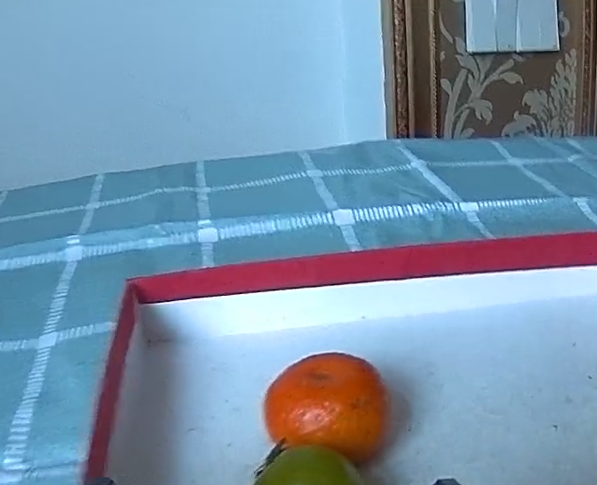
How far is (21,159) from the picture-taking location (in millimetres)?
749

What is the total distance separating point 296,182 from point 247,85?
0.34 m

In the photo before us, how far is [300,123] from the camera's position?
2.880ft

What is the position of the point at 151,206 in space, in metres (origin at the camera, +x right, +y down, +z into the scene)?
(-0.112, -0.029, 0.501)

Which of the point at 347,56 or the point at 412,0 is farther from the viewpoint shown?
the point at 347,56

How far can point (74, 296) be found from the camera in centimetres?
37.2

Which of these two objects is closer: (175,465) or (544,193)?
(175,465)

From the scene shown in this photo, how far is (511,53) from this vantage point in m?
0.89

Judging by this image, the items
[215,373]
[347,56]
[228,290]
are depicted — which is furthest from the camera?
[347,56]

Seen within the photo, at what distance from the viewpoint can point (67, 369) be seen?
302 millimetres

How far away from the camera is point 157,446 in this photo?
246 mm

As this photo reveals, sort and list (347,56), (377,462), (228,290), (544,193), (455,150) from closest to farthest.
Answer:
(377,462) < (228,290) < (544,193) < (455,150) < (347,56)

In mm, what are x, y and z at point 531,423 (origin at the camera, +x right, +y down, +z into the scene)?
(95, 70, 248)

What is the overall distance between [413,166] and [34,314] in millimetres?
333

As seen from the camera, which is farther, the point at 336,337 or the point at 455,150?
the point at 455,150

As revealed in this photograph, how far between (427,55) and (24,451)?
2.362ft

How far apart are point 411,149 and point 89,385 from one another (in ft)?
1.27

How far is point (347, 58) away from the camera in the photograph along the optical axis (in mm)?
865

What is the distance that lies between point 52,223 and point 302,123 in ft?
1.51

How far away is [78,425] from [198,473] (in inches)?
2.58

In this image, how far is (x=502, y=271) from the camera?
1.072ft

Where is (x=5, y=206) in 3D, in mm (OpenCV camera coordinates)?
(-252, -36, 535)

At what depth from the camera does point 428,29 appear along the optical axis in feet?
2.66
